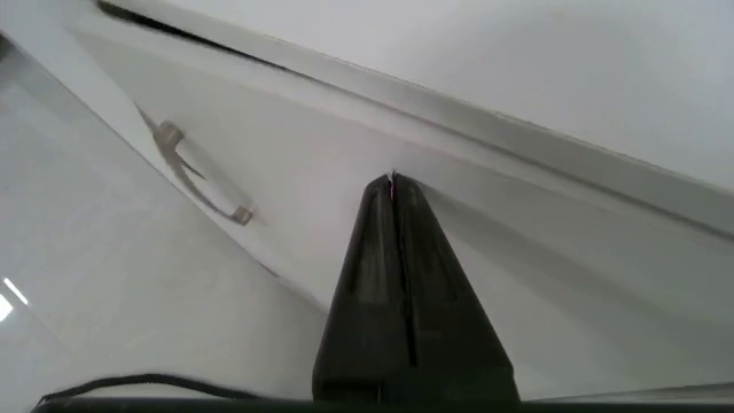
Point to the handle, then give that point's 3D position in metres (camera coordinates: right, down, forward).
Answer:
(171,137), at (-0.139, -0.049, 0.270)

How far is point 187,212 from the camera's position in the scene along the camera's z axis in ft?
3.411
